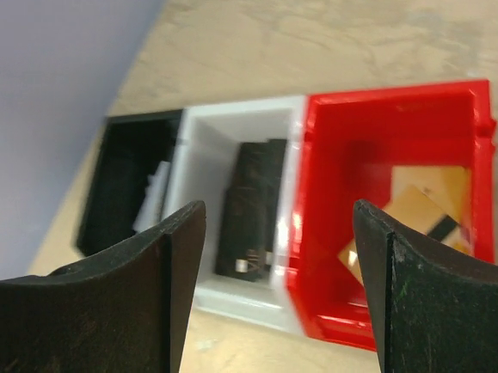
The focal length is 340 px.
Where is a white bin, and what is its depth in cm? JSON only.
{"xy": [212, 131], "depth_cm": 33.9}
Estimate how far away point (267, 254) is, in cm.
30.4
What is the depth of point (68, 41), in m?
0.47
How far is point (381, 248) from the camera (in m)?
0.11
